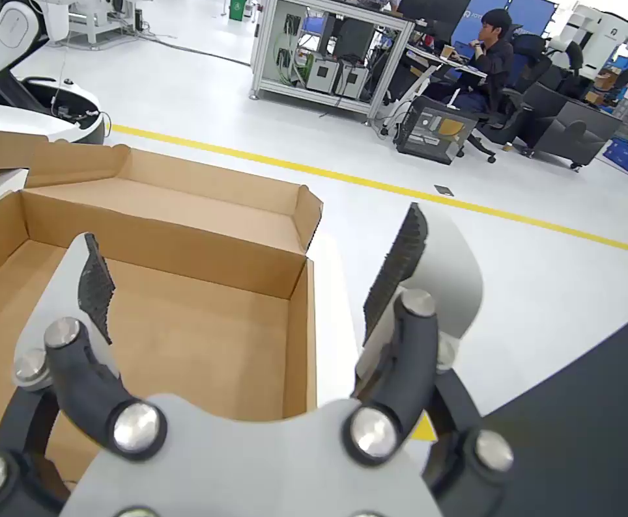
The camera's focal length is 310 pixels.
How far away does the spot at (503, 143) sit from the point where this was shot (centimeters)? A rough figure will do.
~342 cm

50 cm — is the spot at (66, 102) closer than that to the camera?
no

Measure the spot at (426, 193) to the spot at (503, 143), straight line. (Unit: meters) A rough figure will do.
~1.81 m

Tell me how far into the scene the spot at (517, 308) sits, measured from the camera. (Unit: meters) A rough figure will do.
~1.71 m

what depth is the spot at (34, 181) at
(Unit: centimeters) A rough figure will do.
~29 cm

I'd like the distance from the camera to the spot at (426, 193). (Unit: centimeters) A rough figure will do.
~229 cm

